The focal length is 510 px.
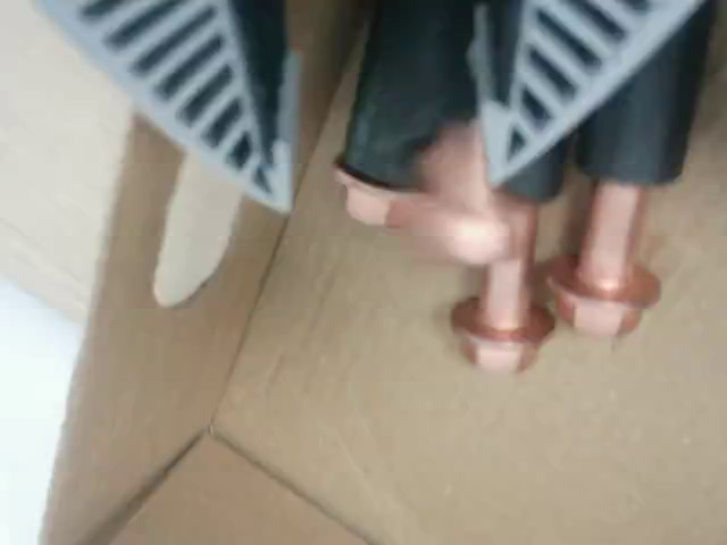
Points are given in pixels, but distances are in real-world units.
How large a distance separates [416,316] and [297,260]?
3.6cm

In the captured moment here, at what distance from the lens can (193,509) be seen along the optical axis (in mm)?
143

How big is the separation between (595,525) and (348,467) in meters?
0.073

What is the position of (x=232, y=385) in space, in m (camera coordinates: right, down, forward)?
(-0.044, 0.034, 0.157)

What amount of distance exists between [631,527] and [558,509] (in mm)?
20

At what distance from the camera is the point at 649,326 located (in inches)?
4.99

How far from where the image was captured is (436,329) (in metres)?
0.139

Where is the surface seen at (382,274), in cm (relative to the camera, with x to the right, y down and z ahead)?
(0.2, 0.0, 13.8)

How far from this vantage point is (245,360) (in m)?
0.155

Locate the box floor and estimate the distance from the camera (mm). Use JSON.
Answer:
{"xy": [398, 466], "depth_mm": 154}

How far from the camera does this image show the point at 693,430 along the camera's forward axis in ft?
0.438

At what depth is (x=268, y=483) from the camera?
15.6 centimetres

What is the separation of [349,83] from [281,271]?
5.4cm

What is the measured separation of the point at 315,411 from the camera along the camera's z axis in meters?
0.155

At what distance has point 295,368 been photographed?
5.99 inches

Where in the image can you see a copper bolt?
[398, 124]
